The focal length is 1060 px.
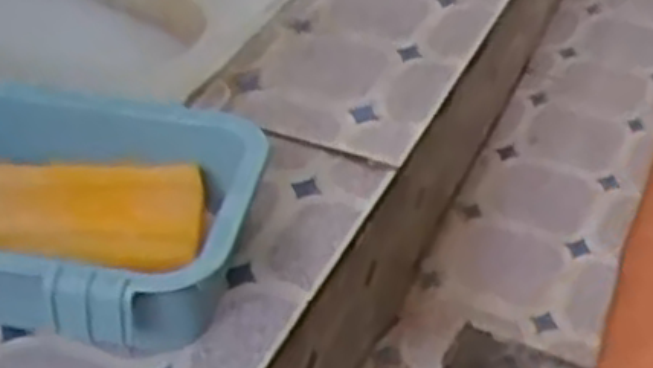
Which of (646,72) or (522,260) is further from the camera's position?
(646,72)

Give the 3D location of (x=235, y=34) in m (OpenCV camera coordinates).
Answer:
(-0.061, -0.100, 0.710)

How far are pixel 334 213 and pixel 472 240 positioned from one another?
0.565ft

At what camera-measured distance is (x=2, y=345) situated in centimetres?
46.8

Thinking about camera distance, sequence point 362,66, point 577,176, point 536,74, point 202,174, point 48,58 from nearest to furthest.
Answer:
point 202,174 < point 362,66 < point 577,176 < point 536,74 < point 48,58

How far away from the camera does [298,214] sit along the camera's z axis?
548 millimetres

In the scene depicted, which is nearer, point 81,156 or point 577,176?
point 81,156

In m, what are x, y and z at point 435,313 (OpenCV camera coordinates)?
(0.067, 0.079, 0.646)

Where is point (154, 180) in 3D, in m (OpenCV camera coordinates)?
(-0.083, -0.001, 0.512)

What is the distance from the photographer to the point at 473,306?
0.66m

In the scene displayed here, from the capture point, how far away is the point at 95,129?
0.52 metres

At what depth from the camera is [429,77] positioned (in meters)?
0.64

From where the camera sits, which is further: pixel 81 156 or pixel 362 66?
pixel 362 66

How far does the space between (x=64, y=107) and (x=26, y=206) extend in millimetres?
58

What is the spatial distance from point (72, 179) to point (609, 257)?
362mm

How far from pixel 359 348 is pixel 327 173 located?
107 mm

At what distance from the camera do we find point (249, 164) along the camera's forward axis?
492 mm

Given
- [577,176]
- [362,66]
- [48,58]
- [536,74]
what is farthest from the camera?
[48,58]

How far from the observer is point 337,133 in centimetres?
61.0

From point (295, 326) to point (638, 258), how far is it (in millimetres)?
186

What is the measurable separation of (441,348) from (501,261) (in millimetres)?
89

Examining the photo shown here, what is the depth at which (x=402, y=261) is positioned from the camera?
0.66 m

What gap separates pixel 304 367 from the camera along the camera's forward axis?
0.52 m
